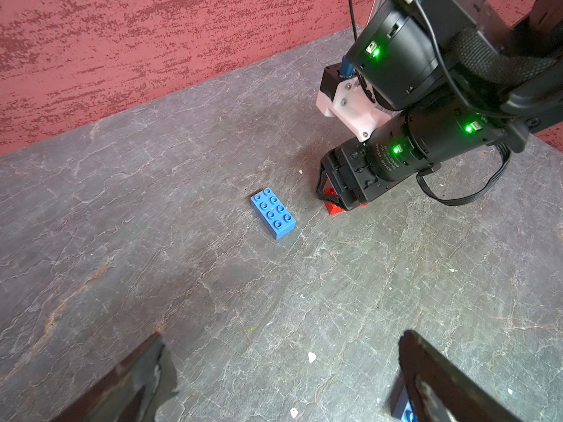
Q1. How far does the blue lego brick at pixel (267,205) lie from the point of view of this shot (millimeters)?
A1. 320 mm

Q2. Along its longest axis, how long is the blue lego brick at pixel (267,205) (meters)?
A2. 0.066 m

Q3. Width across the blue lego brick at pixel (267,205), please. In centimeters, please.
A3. 3.5 cm

